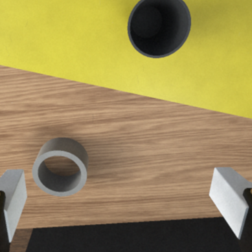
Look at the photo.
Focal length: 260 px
**Which is nearest the camera out of the point at (233, 151) and the point at (215, 63)? Reply in plain English.**
In this photo, of the point at (233, 151) and the point at (215, 63), the one closer to the camera is the point at (215, 63).

**What distance is the point at (121, 47) from the camera at? Measure in cm. Reply in plain English.**
As far as I can tell, the point at (121, 47) is 40.5 centimetres from the camera.

**How far away does the point at (85, 222) sit from the point where this was shot? Measure in cm. Reply in plain English.**
The point at (85, 222) appears at a camera distance of 55.3 centimetres.

**How much distance separates the camera from the point at (184, 157)? Measure in cm. Reply in plain English.**
The point at (184, 157) appears at a camera distance of 49.9 centimetres.

**Is the cup at (159, 24) farther from the camera than the point at (233, 124), or is it the other way around? Reply in plain English.**
Of the cup at (159, 24) and the point at (233, 124), the camera is farther from the point at (233, 124).

**From the camera, how far is the point at (175, 96)? Measure in cm. Reply in plain English.**
In this image, the depth of the point at (175, 96) is roughly 44.6 centimetres.

